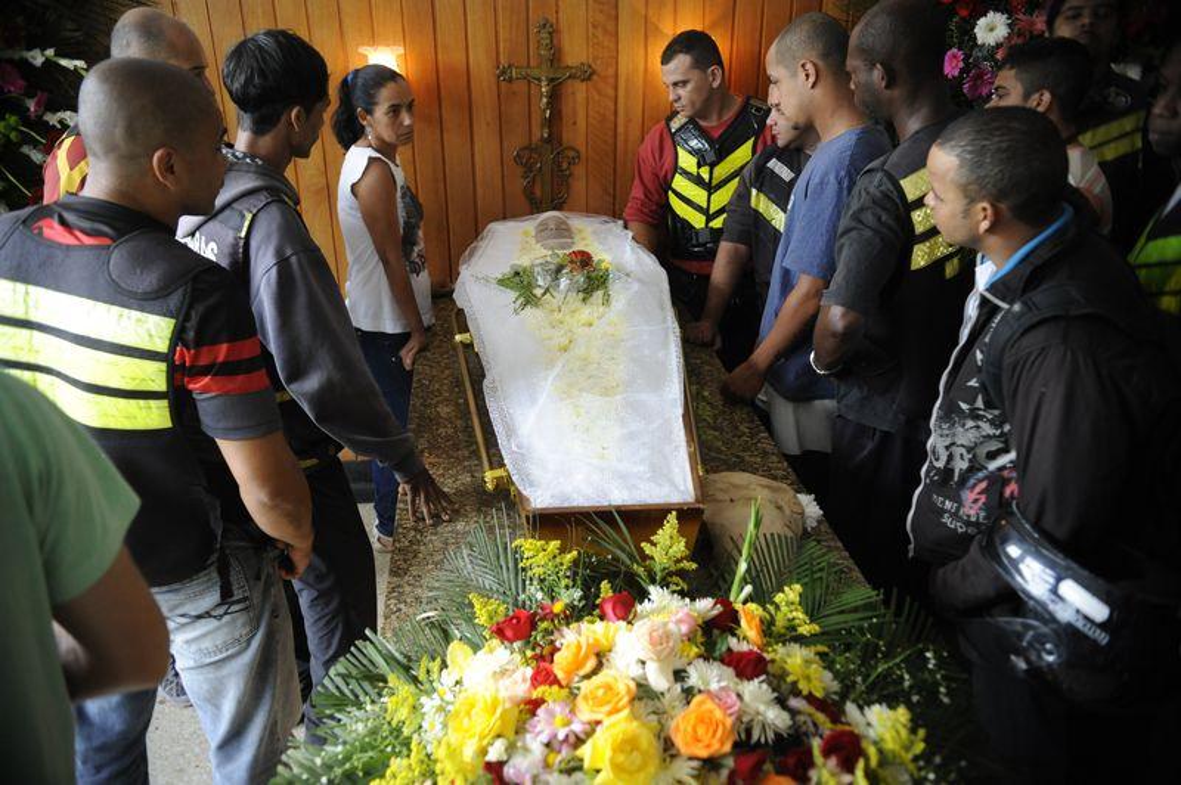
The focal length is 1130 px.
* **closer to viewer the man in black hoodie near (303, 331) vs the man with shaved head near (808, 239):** the man in black hoodie
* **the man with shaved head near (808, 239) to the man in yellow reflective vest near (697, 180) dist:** 77 cm
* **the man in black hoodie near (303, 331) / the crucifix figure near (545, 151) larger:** the man in black hoodie
